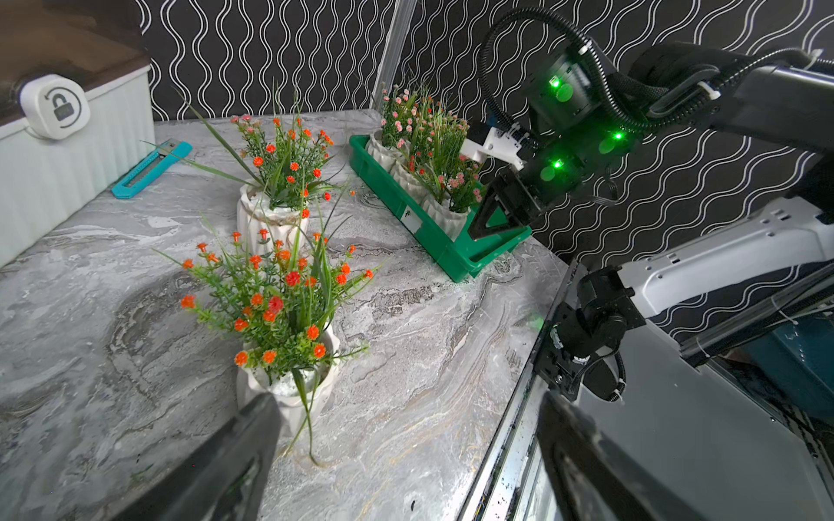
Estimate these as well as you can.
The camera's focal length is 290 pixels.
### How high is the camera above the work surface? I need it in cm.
34.2

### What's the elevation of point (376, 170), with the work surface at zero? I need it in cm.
4.7

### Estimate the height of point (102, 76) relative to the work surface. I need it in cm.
13.6

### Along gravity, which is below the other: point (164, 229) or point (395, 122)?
point (164, 229)

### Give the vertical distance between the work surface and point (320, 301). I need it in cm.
14.8

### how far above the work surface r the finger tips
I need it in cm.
24.8

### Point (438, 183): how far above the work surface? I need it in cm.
9.4

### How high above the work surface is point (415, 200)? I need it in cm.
4.8

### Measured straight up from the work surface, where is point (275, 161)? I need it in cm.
13.3

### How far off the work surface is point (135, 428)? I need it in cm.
0.0

